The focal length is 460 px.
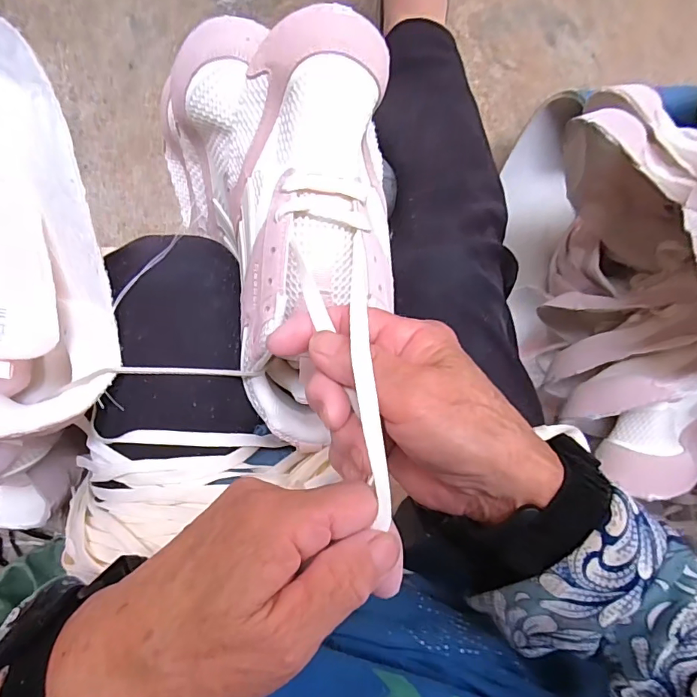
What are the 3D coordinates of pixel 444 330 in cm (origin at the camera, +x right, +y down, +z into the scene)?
(4.2, -0.6, 21.9)

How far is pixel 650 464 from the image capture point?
0.388 metres

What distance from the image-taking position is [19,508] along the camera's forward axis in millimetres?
460

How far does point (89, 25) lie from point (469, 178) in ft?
1.792

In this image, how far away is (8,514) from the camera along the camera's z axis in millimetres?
453

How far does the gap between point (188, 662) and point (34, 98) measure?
0.289 m

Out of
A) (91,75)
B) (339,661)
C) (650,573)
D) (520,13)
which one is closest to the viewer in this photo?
(650,573)

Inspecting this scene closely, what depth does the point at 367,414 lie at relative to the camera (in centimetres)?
19.2

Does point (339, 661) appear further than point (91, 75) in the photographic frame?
No

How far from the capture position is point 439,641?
0.264m

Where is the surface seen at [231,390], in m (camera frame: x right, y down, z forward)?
(-0.076, 0.028, 0.291)

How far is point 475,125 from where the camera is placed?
465 millimetres

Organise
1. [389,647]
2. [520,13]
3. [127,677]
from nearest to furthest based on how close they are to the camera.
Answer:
[127,677], [389,647], [520,13]

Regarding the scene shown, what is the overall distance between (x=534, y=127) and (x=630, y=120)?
202 millimetres

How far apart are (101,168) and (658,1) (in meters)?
0.757

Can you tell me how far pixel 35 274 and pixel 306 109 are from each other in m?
0.189

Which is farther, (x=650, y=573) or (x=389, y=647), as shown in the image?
(x=389, y=647)

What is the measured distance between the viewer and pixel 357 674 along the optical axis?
211 millimetres

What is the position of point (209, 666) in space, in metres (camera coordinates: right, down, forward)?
(-0.043, 0.098, 0.128)

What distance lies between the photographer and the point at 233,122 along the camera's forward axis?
0.285 meters

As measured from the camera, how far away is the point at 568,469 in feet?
0.635

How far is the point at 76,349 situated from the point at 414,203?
0.832 ft

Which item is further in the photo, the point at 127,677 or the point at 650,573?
the point at 650,573
